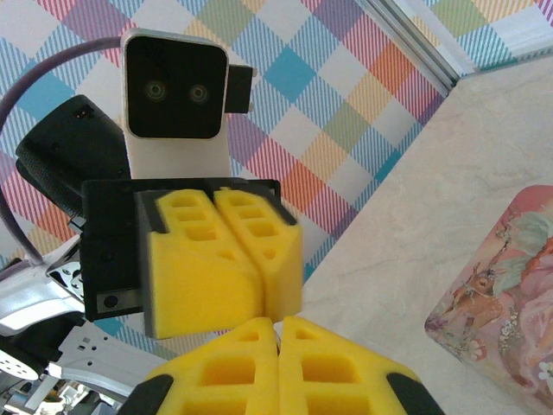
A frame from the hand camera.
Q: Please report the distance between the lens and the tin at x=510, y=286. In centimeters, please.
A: It's about 28.1 centimeters away.
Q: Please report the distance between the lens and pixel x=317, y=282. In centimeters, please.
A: It's about 70.7 centimeters away.
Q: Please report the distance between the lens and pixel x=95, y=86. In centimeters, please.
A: It's about 65.6 centimeters away.
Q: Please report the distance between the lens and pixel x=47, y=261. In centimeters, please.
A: It's about 31.2 centimeters away.
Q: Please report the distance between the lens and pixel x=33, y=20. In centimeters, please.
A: It's about 62.0 centimeters away.
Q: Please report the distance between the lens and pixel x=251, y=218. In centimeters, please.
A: It's about 13.2 centimeters away.
